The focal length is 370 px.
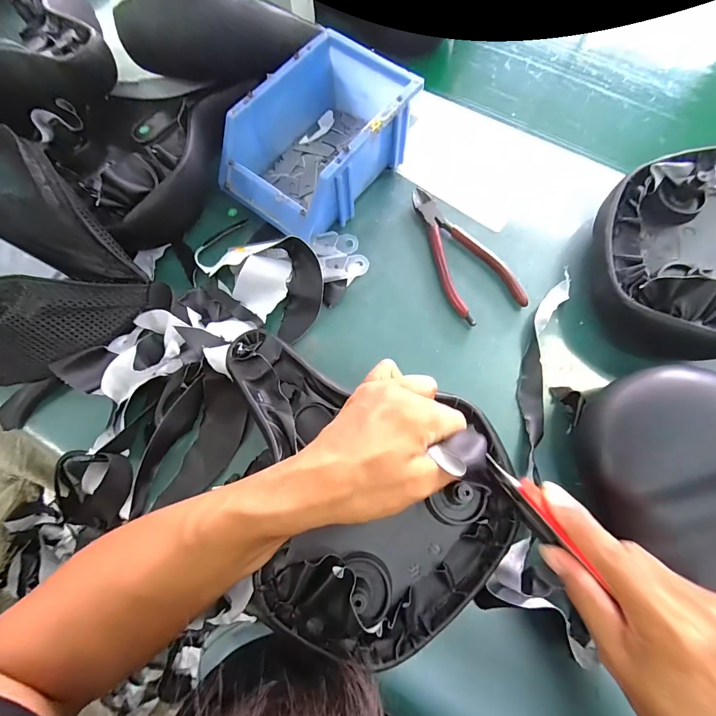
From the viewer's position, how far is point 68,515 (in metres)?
0.310

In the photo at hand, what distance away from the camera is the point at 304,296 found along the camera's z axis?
337 millimetres

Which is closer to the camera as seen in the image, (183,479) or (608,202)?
(183,479)

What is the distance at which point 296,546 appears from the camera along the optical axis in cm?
24.0

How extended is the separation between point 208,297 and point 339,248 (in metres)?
0.136

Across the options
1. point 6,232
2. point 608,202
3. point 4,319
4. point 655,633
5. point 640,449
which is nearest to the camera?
point 655,633

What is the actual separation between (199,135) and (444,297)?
27.7 cm

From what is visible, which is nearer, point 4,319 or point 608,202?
point 4,319

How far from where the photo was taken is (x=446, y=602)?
0.243m

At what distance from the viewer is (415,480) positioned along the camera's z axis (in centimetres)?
19.1

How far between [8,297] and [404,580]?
1.202ft

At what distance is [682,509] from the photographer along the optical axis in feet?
0.787

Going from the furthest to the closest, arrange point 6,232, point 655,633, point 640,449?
1. point 6,232
2. point 640,449
3. point 655,633

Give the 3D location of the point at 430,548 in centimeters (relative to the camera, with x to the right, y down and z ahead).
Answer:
(5.1, 13.3, 25.6)

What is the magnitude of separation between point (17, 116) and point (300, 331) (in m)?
0.319

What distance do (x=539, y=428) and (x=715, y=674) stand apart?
0.171 metres

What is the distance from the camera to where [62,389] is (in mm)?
329

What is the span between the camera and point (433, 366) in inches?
13.10

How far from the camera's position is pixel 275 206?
342 mm

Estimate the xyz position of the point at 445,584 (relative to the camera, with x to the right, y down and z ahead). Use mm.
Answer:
(59, 153, 248)

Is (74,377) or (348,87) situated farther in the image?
(348,87)

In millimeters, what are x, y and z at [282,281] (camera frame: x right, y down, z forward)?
(-70, -71, 339)

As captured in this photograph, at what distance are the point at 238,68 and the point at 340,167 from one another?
0.191m
